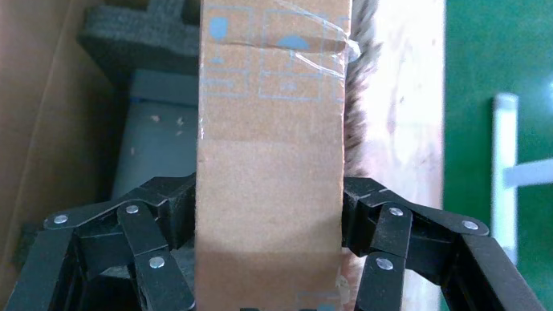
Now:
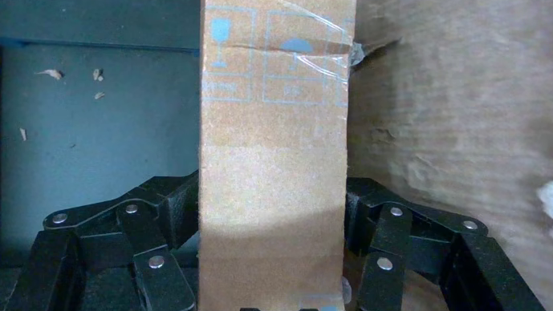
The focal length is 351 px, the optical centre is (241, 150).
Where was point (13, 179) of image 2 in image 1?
[121, 176]
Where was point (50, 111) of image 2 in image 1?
[150, 139]
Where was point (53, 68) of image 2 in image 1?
[156, 115]
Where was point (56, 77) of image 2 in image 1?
[156, 120]
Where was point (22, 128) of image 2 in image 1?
[132, 148]
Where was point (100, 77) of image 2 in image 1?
[182, 122]
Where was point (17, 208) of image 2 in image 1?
[119, 194]
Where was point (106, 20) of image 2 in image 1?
[191, 92]
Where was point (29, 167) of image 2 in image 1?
[131, 170]
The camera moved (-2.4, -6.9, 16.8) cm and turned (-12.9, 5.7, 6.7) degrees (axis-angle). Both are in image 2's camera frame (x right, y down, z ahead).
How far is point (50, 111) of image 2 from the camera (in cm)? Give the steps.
Same point in image 1: (150, 139)
Lens distortion: small
With the camera's turn undone = (150, 139) rotated by (12.9, -5.7, -6.7) degrees = (103, 70)
Shift in x = 103 − 50 = 53 px
Pixels from centre = 103 − 241 = -138 px
Depth = (focal length × move right − pixels from centre × move ahead) ÷ shift = (351 × (-2.4) − (-138) × 16.8) ÷ 53 = (-842.4 − (-2318.4)) ÷ 53 = 1476 ÷ 53 = 27.8 cm
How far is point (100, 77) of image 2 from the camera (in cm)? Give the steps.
Same point in image 1: (182, 122)
Lens distortion: small
With the camera's turn undone = (182, 122) rotated by (12.9, -5.7, -6.7) degrees = (134, 48)
Shift in x = 134 − 100 = 34 px
Pixels from centre = 134 − 241 = -107 px
Depth = (focal length × move right − pixels from centre × move ahead) ÷ shift = (351 × (-2.4) − (-107) × 16.8) ÷ 34 = (-842.4 − (-1797.6)) ÷ 34 = 955.2 ÷ 34 = 28.1 cm
